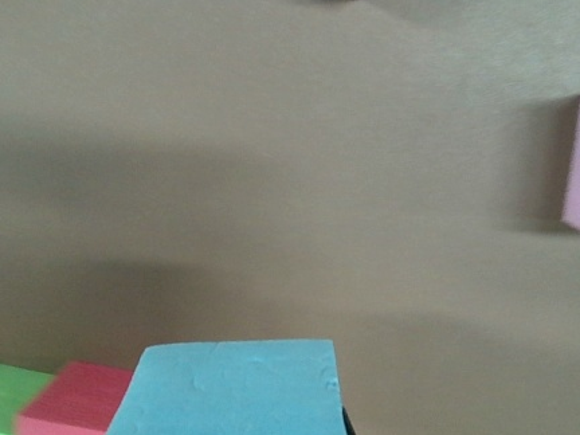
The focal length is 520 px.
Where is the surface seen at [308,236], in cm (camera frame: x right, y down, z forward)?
(0.9, 1.1, 27.9)

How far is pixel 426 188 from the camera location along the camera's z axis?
0.884ft

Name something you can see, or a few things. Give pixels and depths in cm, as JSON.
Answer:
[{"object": "light blue block", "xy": [218, 431], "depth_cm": 11.8}]

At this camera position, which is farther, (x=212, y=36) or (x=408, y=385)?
(x=408, y=385)

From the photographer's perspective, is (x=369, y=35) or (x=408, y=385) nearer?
(x=369, y=35)

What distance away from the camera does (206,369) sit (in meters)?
0.146

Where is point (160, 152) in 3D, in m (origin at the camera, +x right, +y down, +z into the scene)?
(-0.068, -0.034, 0.273)

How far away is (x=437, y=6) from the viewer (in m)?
0.251

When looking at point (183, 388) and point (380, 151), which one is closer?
point (183, 388)

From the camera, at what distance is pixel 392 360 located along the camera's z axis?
0.952 ft

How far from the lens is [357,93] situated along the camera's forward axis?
262 millimetres

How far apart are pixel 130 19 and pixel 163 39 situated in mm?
19

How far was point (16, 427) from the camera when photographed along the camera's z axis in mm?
245

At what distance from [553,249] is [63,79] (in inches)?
10.59

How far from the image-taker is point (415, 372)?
0.291m

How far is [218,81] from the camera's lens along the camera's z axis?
263 millimetres

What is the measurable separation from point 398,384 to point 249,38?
0.203m

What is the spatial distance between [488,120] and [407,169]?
0.148ft
